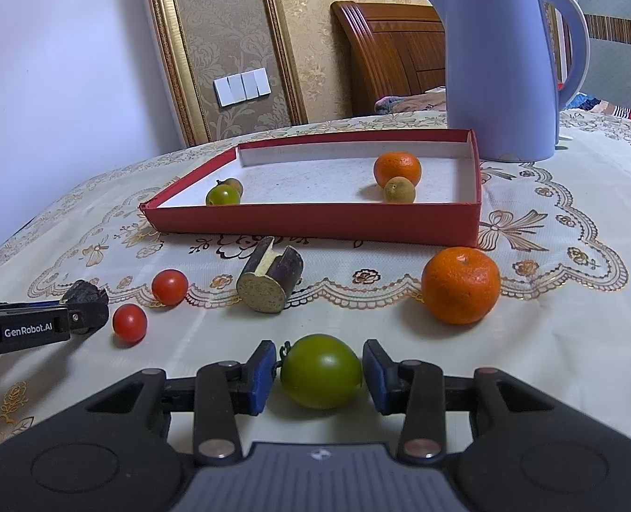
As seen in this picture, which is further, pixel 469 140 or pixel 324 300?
pixel 469 140

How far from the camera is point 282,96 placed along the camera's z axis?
108.7cm

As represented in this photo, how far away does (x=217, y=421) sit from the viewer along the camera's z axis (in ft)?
0.209

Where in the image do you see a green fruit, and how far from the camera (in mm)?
[321,377], 122 mm

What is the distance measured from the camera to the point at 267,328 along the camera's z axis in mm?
206

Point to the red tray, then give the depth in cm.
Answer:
(311, 226), 27.2 cm

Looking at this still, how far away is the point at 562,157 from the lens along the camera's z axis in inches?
13.67

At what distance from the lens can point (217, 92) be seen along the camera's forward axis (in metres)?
0.964

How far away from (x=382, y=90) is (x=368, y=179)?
3.209ft

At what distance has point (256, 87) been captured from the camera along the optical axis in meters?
1.025

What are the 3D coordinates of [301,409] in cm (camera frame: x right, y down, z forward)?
(-0.7, 7.2, 15.3)

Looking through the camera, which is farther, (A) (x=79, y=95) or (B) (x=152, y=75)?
(B) (x=152, y=75)

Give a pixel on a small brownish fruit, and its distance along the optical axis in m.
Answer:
(399, 189), 0.277 m

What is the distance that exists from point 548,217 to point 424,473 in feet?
0.879

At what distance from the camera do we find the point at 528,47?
0.290 meters

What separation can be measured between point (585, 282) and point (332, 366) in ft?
0.571

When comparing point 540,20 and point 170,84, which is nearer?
point 540,20

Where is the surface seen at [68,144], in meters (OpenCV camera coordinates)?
(-0.757, -0.347, 0.836)

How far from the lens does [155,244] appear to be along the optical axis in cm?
33.8

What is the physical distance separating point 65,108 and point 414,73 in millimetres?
1275
